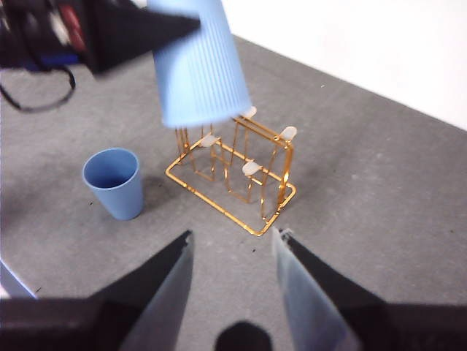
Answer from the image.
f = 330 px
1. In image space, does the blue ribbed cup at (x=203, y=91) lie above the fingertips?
Yes.
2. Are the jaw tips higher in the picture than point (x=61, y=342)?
Yes.
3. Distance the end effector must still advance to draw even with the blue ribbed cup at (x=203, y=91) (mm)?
162 millimeters.
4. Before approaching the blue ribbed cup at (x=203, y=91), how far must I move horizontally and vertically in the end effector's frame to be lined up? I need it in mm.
Left by 29 millimeters and up by 40 millimeters.
